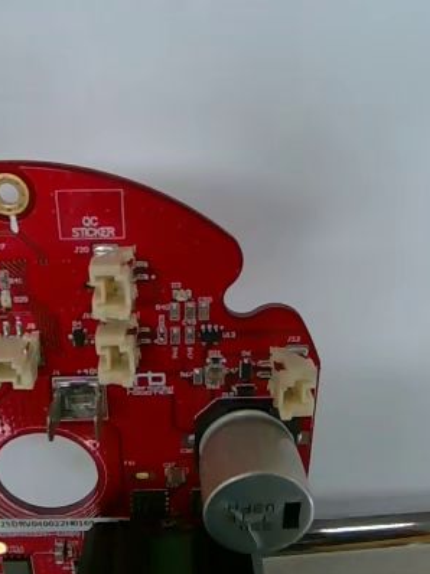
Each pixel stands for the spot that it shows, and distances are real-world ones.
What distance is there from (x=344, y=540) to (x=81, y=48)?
0.170 metres

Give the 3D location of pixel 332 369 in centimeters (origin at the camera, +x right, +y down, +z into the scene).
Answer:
(3.4, 2.4, 17.0)

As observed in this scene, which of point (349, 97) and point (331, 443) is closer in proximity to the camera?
point (349, 97)

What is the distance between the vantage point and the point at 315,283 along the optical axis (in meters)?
0.156

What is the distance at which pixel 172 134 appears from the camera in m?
0.130

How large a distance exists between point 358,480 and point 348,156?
0.360ft

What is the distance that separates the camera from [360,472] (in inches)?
7.51

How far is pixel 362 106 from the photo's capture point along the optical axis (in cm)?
13.8

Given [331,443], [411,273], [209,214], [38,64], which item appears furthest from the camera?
[331,443]

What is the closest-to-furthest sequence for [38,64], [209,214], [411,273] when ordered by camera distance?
[38,64] → [209,214] → [411,273]

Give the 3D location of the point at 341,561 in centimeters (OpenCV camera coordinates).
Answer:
(4.1, 8.9, 18.8)

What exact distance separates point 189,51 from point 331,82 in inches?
1.36

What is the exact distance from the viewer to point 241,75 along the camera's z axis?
0.128 metres

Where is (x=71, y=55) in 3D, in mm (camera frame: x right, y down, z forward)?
(-31, -49, 118)

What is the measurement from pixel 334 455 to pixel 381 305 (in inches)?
2.11

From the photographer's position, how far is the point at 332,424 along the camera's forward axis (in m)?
0.179

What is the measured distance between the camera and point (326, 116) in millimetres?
137

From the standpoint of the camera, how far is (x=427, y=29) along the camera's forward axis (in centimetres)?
13.4

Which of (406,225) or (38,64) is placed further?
(406,225)

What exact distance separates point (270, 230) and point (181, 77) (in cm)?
4.4

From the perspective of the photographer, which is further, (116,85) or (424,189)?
(424,189)

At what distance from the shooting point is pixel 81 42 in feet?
0.385

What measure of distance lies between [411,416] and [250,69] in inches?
4.71
